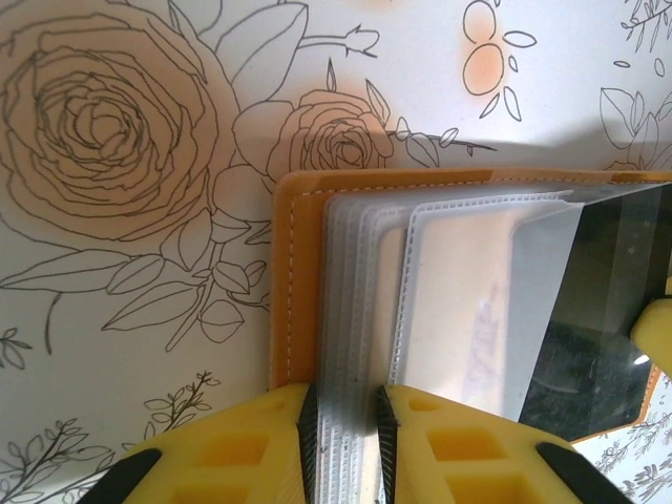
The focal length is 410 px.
- Which one is farther, camera-wise: pixel <623, 399> or pixel <186, 414>?
[1] pixel <186, 414>
[2] pixel <623, 399>
- 2
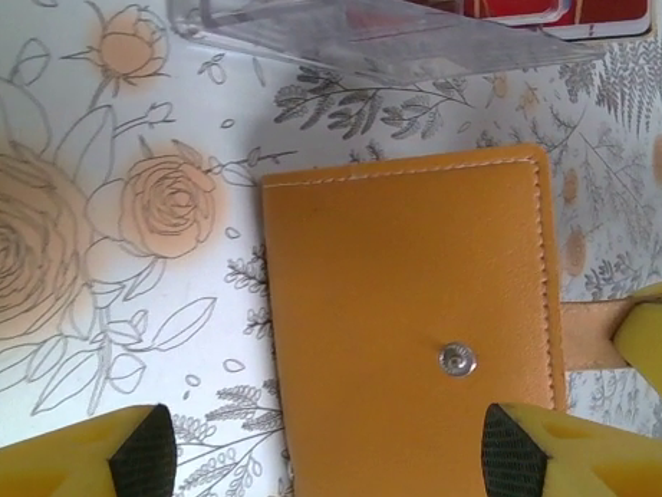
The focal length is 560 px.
- Which one is farther, camera-wise: pixel <264, 109> or pixel <580, 104>?
[1] pixel <580, 104>
[2] pixel <264, 109>
- 1
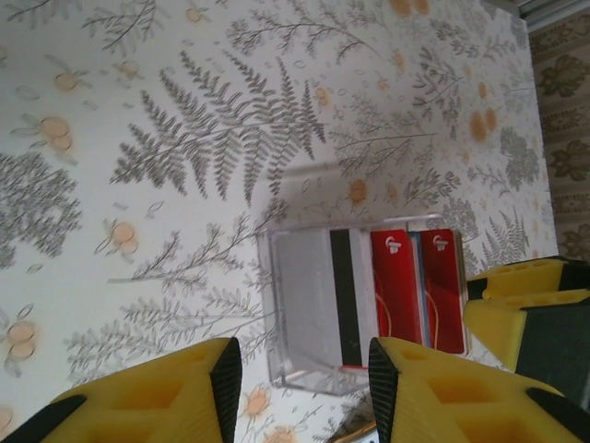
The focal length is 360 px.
- Which one is farther, camera-wise: pixel <390, 256> or pixel <41, 322>?
[1] pixel <390, 256>
[2] pixel <41, 322>
- 1
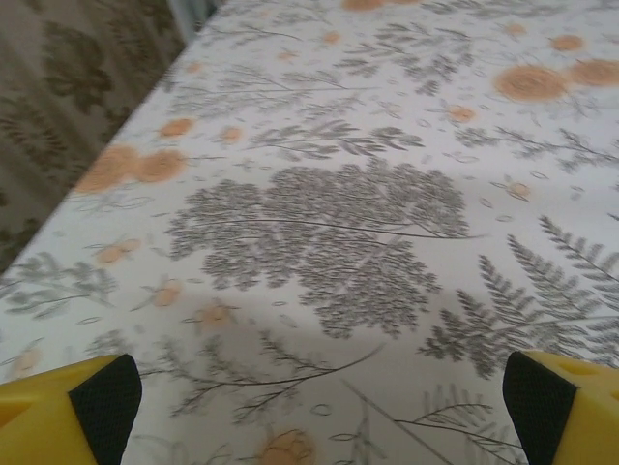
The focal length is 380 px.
- Which one is farther, camera-wise: pixel <81, 443> or pixel <240, 24>?
[1] pixel <81, 443>
[2] pixel <240, 24>
- 2
